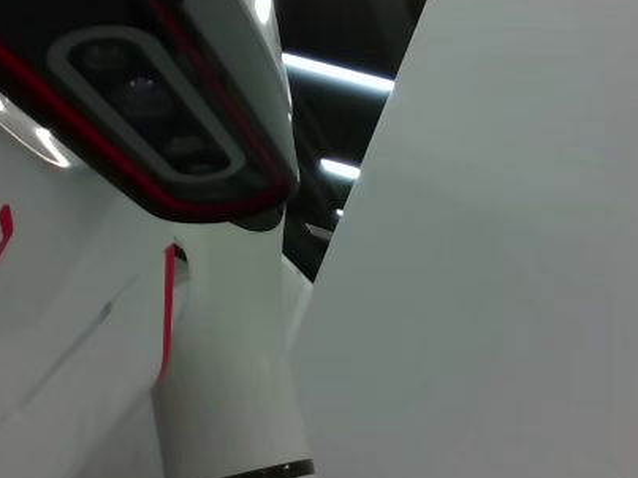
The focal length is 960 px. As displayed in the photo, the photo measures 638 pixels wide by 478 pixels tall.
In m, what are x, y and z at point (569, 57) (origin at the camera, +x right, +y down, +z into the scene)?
(0.208, -0.151, 0.799)

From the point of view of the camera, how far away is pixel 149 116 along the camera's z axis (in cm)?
23.6

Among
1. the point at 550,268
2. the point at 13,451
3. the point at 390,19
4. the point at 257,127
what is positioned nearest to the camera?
the point at 257,127

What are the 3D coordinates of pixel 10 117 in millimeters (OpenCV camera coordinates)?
(-78, -31, 243)

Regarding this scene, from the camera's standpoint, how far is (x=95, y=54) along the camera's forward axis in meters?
0.207

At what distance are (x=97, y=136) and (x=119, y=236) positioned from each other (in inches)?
3.34

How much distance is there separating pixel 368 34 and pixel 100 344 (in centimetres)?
410.7

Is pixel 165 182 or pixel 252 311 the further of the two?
pixel 252 311

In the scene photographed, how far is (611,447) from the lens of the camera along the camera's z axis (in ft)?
2.364

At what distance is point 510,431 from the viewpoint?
73.9cm

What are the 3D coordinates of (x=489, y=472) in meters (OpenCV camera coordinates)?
(0.130, 0.178, 0.735)

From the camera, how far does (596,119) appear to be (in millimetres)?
783

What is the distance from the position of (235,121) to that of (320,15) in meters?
4.191

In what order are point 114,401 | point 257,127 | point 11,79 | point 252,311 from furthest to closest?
1. point 252,311
2. point 114,401
3. point 257,127
4. point 11,79

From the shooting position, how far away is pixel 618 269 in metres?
0.751

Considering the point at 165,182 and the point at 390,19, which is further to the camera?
the point at 390,19

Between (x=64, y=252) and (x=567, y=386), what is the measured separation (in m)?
0.535

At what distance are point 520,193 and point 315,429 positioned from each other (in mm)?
253

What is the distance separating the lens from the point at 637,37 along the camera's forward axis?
0.791 m

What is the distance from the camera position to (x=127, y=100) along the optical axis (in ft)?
0.746

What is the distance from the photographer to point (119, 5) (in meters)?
0.192

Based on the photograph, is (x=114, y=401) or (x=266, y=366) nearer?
(x=114, y=401)

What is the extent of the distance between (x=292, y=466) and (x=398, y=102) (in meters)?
0.439
